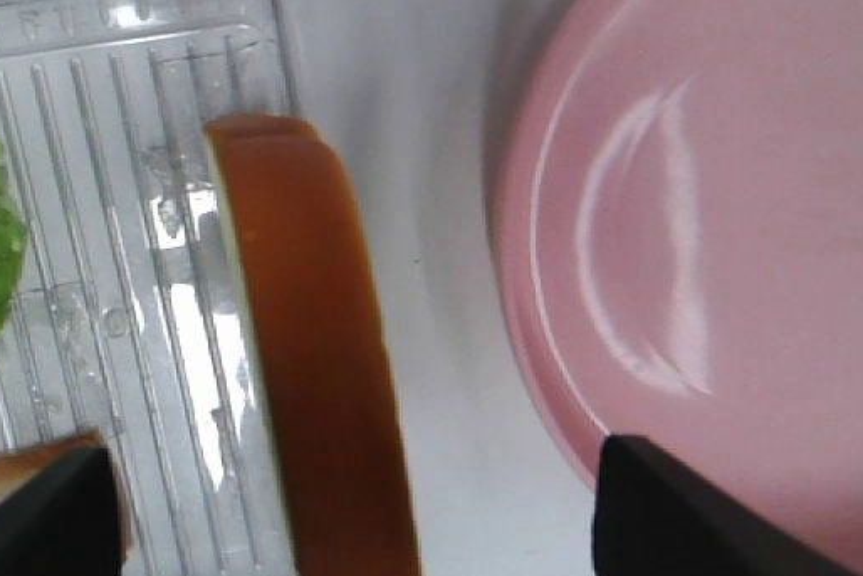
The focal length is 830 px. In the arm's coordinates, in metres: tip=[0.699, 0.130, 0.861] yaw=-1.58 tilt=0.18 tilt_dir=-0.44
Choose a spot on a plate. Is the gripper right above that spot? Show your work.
Plate: at (695, 197)
Going straight down, the gripper lands at: (350, 500)
Offset right in the picture ≈ 0.116 m
Offset up in the picture ≈ 0.032 m
Picture right, in the arm's axes = (cos(yaw), sin(yaw)) = (cos(-1.58), sin(-1.58)) = (-0.009, -1.000)
Picture up, in the arm's axes = (-sin(yaw), cos(yaw)) = (1.000, -0.009)
Move = offset right × picture right + offset up × picture up = 0.116 × (-0.009, -1.000) + 0.032 × (1.000, -0.009) = (0.031, -0.116) m
New position = tip + move = (0.699, 0.130) + (0.031, -0.116) = (0.730, 0.014) m
Length of the move = √(0.031² + (-0.116)²) = 0.120 m
Lined up (within 0.02 m)? 0.120 ≥ 0.02, so no
